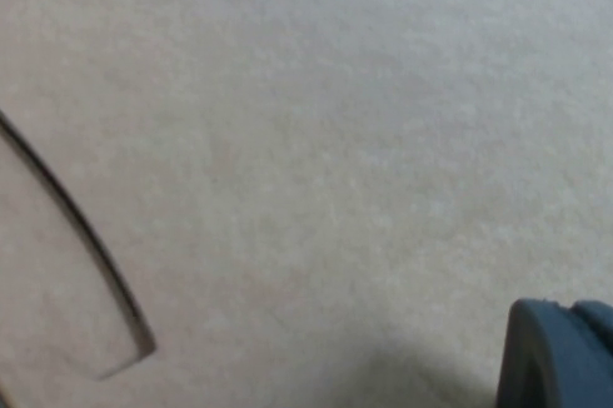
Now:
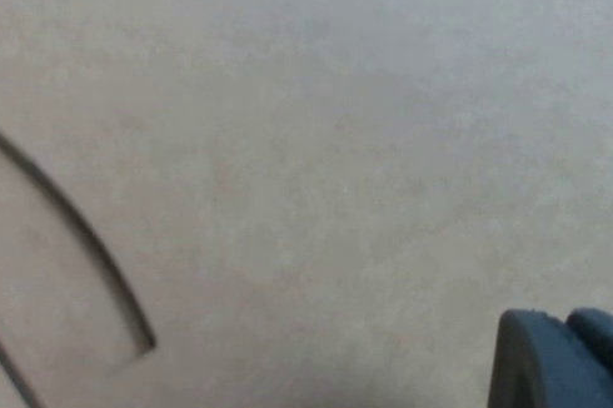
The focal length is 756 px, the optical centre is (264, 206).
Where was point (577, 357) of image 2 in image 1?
on the gripper
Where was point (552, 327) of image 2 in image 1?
on the gripper
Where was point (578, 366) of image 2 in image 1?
on the gripper
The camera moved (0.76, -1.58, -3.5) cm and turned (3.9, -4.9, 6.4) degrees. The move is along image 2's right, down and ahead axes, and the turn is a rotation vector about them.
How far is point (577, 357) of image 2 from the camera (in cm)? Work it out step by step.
Same point in image 1: it moves with the camera, so can't triangulate
Depth ≈ 9.4 cm
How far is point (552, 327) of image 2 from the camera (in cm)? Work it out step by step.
Same point in image 1: it moves with the camera, so can't triangulate
Depth ≈ 10.4 cm
